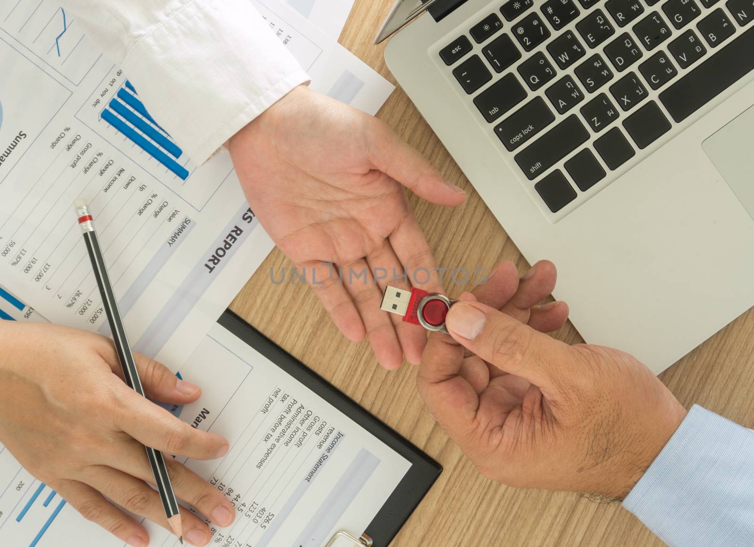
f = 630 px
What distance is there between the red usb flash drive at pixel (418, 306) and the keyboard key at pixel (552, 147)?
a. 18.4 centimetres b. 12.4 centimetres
b
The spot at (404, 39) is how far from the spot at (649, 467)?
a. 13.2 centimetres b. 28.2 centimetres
b
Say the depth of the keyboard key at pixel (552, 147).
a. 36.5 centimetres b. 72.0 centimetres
a
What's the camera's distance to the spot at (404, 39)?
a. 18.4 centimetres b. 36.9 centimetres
b
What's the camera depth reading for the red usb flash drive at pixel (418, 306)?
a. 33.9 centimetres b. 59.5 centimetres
a
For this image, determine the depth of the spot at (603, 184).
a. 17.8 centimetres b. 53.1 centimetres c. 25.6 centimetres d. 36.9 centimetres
d
